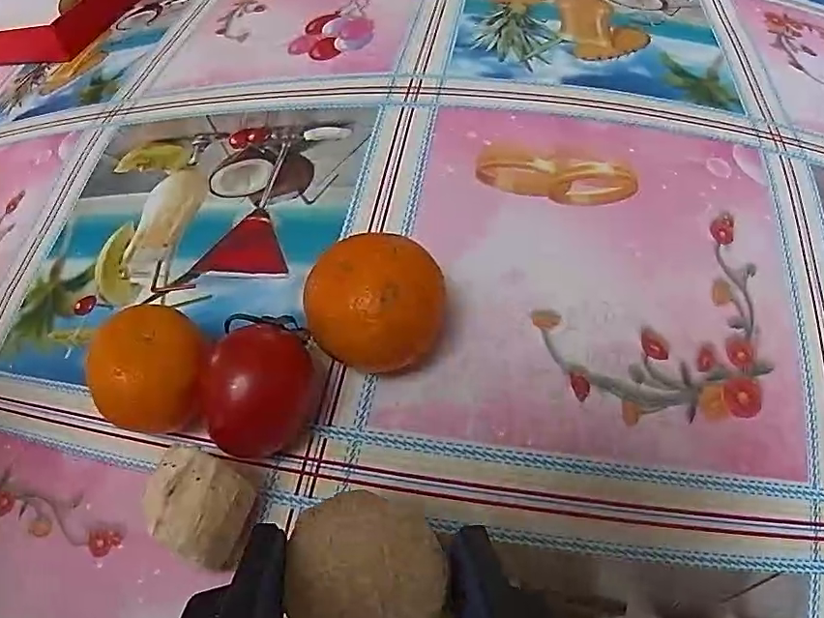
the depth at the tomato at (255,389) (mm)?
Close to 134 millimetres.
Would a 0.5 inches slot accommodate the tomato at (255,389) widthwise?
No.
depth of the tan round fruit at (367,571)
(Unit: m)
Somewhere near 0.108 metres.
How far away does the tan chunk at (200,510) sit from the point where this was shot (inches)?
Its depth is about 5.0 inches.
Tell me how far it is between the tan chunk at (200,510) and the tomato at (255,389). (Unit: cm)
I get 3.0 centimetres.
